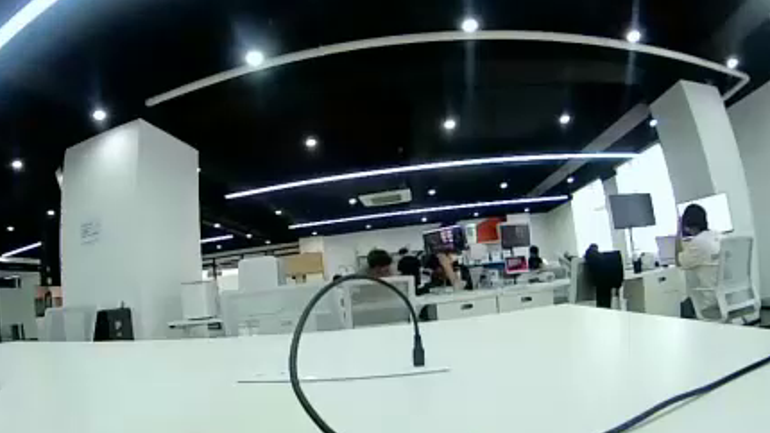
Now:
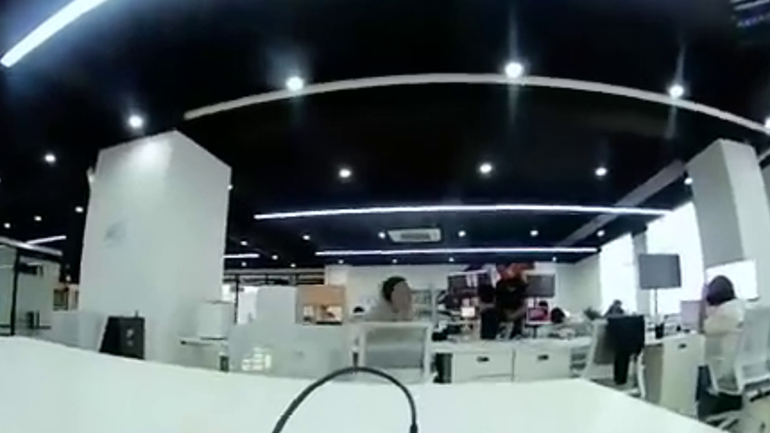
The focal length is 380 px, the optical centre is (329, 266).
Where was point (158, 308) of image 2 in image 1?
[141, 299]
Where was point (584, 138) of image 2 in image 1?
[545, 89]
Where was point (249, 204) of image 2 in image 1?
[219, 185]
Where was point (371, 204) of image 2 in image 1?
[340, 172]
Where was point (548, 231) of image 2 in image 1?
[518, 183]
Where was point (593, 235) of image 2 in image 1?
[563, 182]
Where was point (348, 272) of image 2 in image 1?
[323, 242]
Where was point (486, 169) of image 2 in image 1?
[450, 125]
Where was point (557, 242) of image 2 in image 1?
[528, 192]
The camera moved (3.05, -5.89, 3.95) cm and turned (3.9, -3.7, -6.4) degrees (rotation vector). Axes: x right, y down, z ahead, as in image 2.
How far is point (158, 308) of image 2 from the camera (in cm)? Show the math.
Same point in image 1: (141, 299)
Lens distortion: too large to triangulate
Estimated depth ≈ 272.4 cm
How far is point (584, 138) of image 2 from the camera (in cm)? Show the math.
Same point in image 1: (545, 89)
Lens distortion: too large to triangulate
Estimated depth ≈ 332.6 cm
